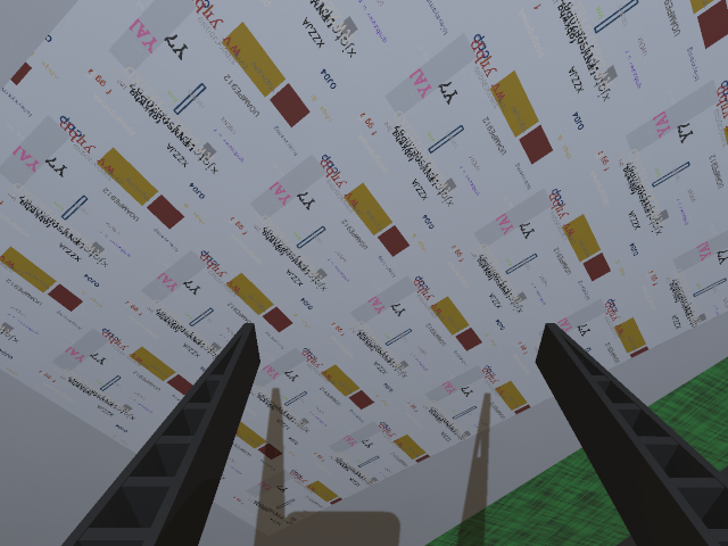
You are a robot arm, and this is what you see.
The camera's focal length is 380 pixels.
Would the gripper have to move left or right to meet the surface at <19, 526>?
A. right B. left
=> B. left
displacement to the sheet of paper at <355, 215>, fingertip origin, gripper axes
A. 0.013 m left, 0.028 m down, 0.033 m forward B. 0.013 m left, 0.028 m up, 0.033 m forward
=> B. 0.013 m left, 0.028 m up, 0.033 m forward
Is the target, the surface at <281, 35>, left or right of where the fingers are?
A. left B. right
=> A. left
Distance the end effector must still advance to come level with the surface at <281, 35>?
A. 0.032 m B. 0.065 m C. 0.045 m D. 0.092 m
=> A. 0.032 m
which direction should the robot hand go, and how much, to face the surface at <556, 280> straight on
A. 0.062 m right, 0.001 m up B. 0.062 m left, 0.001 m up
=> A. 0.062 m right, 0.001 m up
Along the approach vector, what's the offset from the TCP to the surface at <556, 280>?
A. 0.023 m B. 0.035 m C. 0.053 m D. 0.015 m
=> B. 0.035 m
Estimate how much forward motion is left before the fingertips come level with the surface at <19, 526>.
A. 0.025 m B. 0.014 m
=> A. 0.025 m
